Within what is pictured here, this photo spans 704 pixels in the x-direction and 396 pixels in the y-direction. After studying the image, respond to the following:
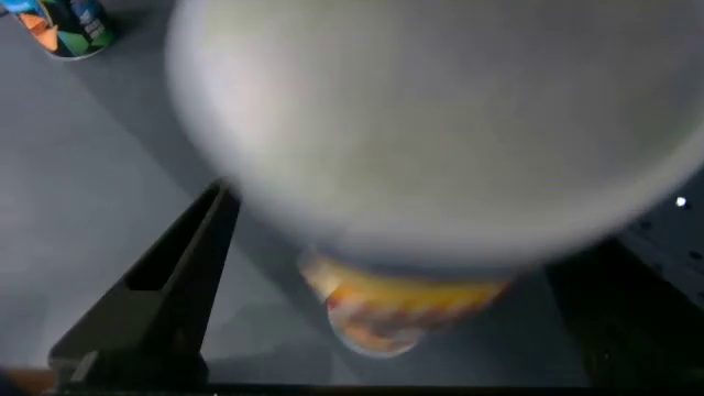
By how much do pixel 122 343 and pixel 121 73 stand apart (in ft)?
1.103

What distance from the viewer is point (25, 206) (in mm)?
260

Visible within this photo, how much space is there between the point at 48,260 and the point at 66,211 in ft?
0.118

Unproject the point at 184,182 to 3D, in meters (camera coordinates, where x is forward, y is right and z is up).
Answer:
(0.268, -0.122, 0.012)

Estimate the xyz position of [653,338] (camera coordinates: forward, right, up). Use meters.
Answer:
(0.068, 0.057, -0.026)

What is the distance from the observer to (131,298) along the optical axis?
2.93 inches

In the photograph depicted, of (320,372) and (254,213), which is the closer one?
(320,372)

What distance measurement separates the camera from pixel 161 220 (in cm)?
25.3

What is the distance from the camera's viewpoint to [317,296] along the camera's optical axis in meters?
0.224

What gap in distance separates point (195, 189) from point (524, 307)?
0.235 meters

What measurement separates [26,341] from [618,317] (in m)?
0.291

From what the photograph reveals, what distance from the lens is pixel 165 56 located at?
1.094 feet

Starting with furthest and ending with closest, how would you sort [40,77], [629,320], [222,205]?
[40,77]
[222,205]
[629,320]

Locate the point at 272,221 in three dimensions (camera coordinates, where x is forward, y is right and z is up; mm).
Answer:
(249, -53, -16)

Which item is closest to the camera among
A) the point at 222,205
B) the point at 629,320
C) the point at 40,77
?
the point at 629,320

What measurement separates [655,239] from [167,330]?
0.747 feet

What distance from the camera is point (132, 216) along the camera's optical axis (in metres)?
0.255

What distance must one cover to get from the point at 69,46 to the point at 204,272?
340mm

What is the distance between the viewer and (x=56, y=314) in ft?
0.732

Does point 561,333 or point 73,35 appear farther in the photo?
point 73,35

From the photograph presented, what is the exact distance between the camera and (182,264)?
0.265 feet

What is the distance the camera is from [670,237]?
0.181 m

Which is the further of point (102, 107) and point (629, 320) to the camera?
point (102, 107)
